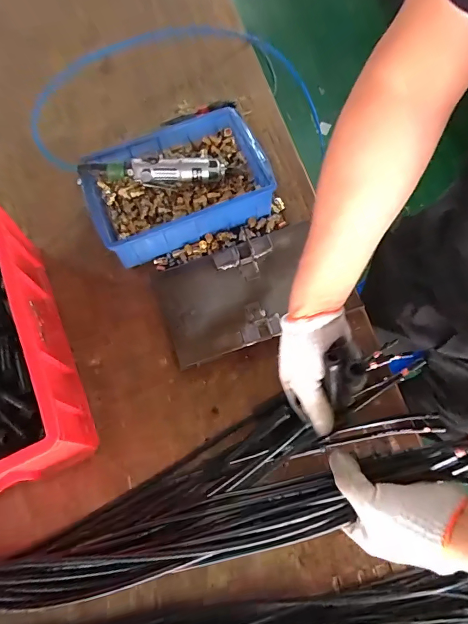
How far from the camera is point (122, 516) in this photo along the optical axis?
0.527 metres

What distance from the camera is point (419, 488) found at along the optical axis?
0.384m

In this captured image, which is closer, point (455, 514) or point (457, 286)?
point (455, 514)

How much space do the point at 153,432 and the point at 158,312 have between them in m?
0.187

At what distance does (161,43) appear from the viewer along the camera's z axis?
2.598ft

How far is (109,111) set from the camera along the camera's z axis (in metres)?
0.868

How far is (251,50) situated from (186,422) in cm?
83.3

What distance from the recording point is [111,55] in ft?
2.551

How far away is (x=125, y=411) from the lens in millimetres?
598

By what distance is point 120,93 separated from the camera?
33.15 inches

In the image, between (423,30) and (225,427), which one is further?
(225,427)

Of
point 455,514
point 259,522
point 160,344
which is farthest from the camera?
point 160,344

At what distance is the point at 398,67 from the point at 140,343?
491 millimetres

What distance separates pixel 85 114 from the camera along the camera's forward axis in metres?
0.853

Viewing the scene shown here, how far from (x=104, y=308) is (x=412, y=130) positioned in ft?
1.642

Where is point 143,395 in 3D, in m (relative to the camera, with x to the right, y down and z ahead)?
(-0.136, 0.126, 0.608)

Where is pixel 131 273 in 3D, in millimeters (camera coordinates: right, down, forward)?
(-175, -66, 683)

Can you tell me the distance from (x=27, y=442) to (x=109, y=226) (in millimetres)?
359

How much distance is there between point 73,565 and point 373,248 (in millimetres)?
514

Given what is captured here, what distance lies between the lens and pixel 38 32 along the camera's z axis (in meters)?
1.087

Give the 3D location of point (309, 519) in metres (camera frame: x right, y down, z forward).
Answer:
(0.079, 0.217, 0.420)

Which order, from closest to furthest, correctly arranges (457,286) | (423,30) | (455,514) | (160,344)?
(423,30), (455,514), (457,286), (160,344)

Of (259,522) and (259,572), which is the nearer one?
(259,522)
